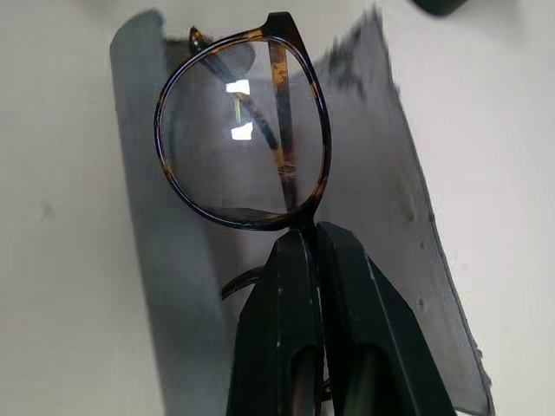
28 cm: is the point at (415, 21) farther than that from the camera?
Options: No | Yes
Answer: No
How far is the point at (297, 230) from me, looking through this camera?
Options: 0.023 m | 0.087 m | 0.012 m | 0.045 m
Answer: 0.087 m
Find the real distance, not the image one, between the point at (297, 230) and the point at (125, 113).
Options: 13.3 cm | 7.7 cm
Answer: 7.7 cm
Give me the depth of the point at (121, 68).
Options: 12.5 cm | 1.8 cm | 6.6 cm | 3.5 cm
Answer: 12.5 cm
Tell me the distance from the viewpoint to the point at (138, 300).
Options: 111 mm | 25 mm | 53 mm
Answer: 111 mm
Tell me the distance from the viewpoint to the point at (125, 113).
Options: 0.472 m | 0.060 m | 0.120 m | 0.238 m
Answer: 0.120 m
